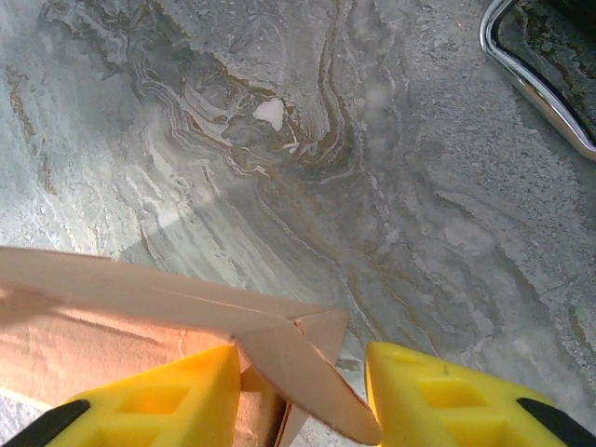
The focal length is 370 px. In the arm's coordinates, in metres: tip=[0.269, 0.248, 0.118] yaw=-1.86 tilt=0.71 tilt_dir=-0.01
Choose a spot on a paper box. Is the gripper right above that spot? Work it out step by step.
Paper box: at (88, 321)
Where the gripper would land: (346, 336)
Gap right in the image ~ -0.070 m
Gap up in the image ~ 0.011 m
Image right, in the arm's axes = (cos(yaw), sin(yaw)) = (cos(-1.86), sin(-1.86)) = (-0.285, -0.958)
Image up, in the arm's axes = (-sin(yaw), cos(yaw)) = (0.958, -0.285)
Move = gap right * image right + gap up * image up = -0.070 * (-0.285, -0.958) + 0.011 * (0.958, -0.285) = (0.030, 0.064) m
Target = tip + move = (0.269, 0.248) + (0.030, 0.064) = (0.299, 0.312) m
Length of the move = sqrt(0.030**2 + 0.064**2) = 0.071 m
Lined up (within 0.02 m)? 0.071 >= 0.02, so no
